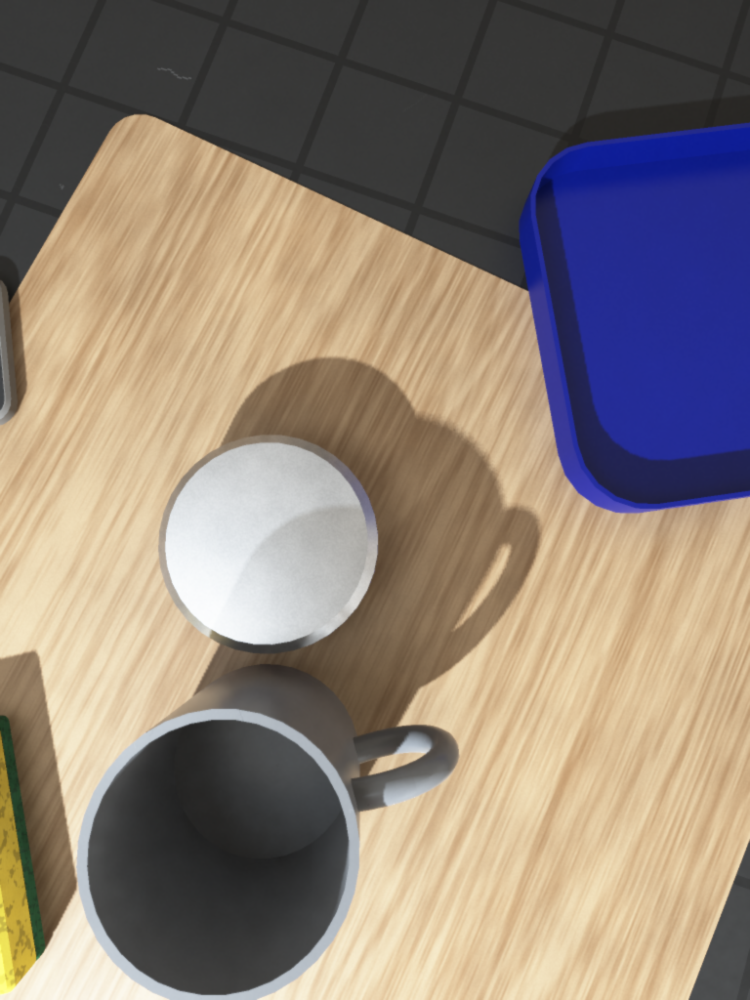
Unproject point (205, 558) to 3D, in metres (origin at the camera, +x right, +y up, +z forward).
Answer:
(-0.064, -0.022, 0.232)

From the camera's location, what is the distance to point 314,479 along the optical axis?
0.24 meters

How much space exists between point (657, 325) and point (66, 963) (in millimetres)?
370

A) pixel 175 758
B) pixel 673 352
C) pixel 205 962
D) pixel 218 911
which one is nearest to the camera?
pixel 205 962

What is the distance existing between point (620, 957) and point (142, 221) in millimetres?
382

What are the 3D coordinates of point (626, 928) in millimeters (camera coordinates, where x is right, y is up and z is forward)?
(104, -178, 253)

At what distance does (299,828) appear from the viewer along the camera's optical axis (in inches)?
9.88

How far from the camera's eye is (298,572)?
23.2cm

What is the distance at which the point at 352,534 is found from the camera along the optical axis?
0.23 metres

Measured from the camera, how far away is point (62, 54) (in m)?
0.29

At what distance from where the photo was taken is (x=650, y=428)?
27.5cm

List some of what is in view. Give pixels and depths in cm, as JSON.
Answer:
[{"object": "mug", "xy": [239, 833], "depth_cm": 25.0}]

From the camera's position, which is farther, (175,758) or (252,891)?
(175,758)

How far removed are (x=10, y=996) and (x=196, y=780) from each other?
0.11 meters

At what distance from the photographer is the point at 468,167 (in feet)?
0.95

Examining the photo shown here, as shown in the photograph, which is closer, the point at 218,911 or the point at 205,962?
the point at 205,962

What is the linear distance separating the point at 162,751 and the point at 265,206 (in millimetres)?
240

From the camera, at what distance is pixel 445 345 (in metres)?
0.28
